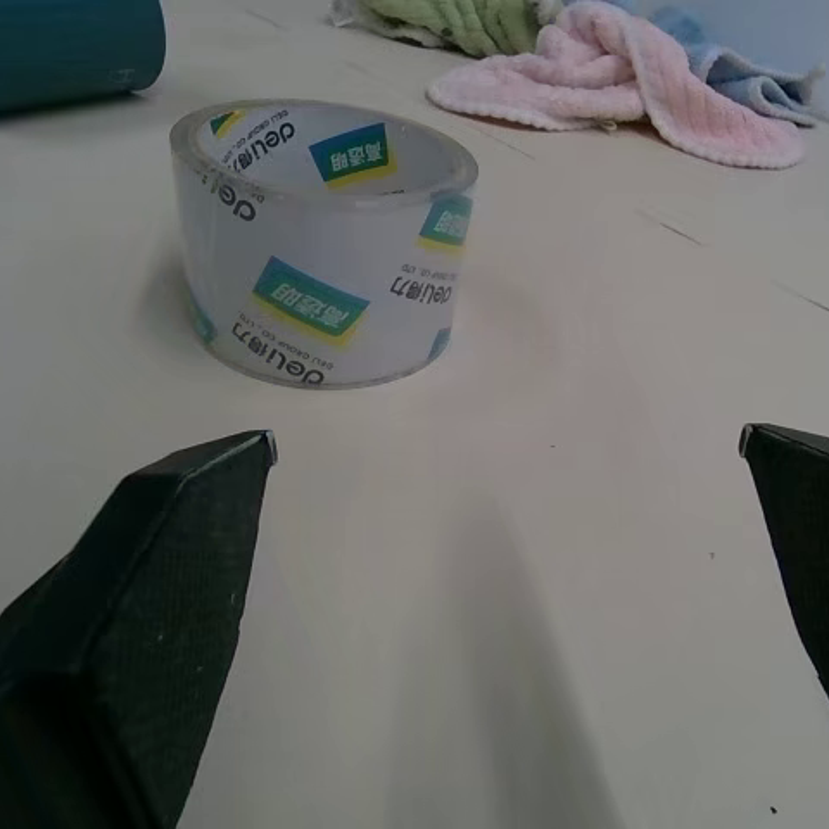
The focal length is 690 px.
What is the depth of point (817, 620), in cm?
8.2
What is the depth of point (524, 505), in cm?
18.0
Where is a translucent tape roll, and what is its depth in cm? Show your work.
Position in the image: (334, 280)
Edge pixels: (185, 243), (463, 243)
Apparent size = 463 - 185 = 278 px
Real size ≈ 7.8 cm
Distance = focal length * real size / apparent size = 690 * 7.8 / 278 = 19.4 cm
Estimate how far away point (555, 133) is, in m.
0.462
